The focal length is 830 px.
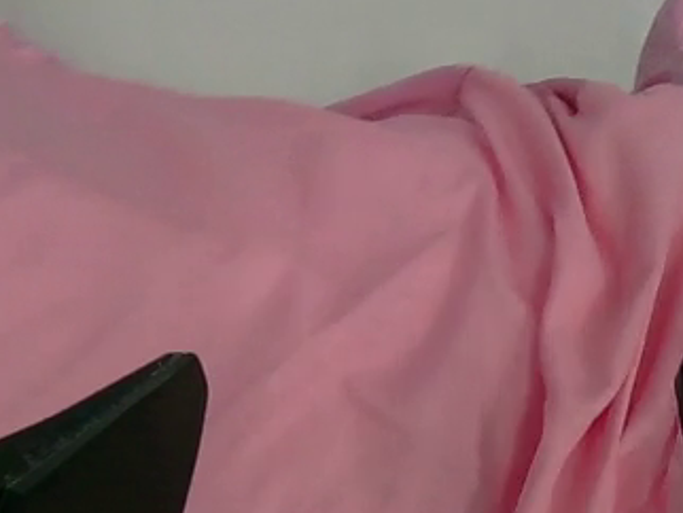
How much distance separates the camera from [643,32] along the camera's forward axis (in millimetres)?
646

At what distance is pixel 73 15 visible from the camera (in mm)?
537

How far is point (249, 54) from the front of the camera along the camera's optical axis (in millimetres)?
554

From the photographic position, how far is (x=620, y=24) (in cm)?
64.3

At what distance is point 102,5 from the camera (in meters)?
0.544

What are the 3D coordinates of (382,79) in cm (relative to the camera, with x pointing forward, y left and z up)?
(57.1, -2.9, 12.1)

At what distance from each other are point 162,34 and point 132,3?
0.029 metres

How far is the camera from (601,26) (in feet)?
2.089

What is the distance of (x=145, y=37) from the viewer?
542 millimetres

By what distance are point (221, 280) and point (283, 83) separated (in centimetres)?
19.1

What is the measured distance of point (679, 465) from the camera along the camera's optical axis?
0.359 m

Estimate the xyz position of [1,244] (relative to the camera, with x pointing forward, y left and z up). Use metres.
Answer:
(0.405, 0.158, 0.005)

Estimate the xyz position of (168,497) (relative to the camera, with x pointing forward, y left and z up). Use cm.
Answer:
(13.5, 2.7, -3.9)

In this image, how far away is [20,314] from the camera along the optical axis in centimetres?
39.7

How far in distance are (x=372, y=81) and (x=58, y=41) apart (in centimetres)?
19.9
